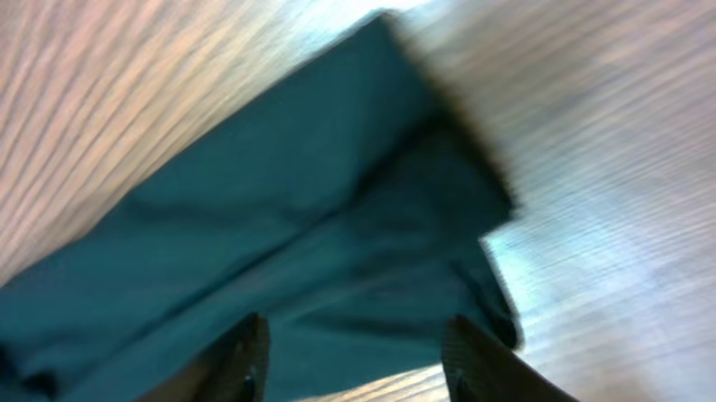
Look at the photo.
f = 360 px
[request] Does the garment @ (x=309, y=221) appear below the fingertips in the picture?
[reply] No.
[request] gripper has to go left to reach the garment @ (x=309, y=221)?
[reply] Yes.
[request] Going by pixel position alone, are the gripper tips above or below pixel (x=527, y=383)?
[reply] Above.
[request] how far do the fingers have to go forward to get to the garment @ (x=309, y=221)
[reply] 9.1 centimetres.
